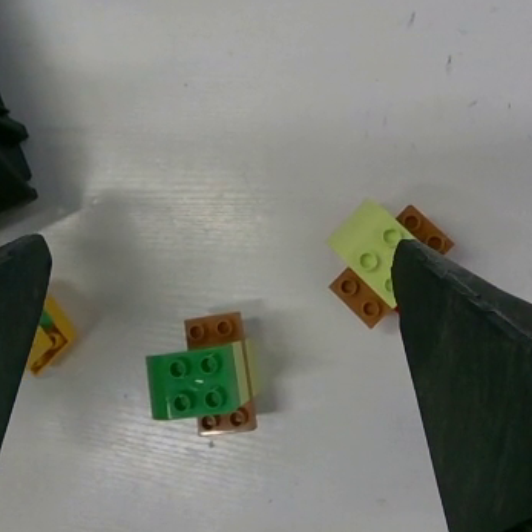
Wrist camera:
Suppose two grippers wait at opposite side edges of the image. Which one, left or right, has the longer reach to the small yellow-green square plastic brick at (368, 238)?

left

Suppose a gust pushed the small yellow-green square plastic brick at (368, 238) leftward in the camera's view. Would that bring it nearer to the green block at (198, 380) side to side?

yes

